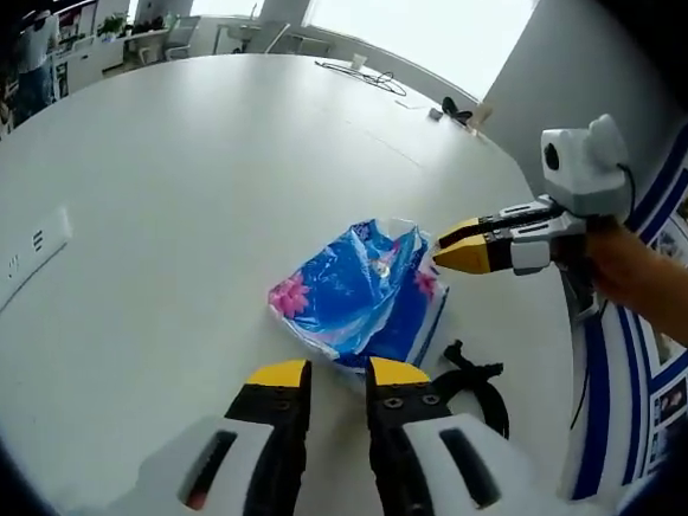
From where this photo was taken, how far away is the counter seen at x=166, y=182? ~18.5 cm
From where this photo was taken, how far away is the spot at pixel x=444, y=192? ~37.0 cm
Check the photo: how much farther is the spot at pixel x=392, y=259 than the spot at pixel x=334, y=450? ~7.2 cm
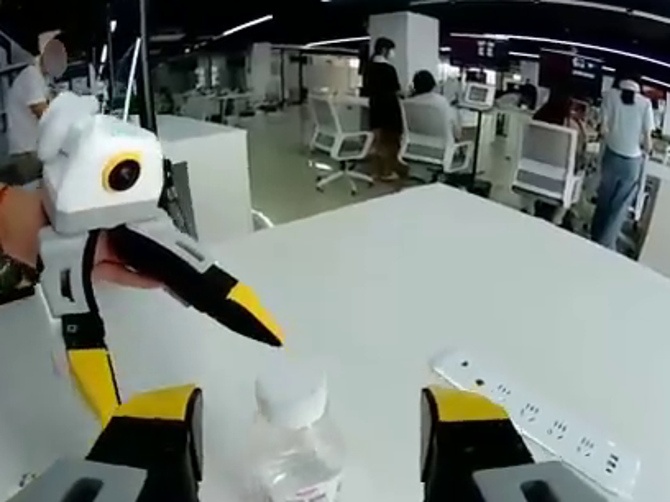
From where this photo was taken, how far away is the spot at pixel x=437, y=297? ~50.4 cm
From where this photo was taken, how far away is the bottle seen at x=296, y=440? ~15.0 cm
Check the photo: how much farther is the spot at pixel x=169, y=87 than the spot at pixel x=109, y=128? ~417.7 cm
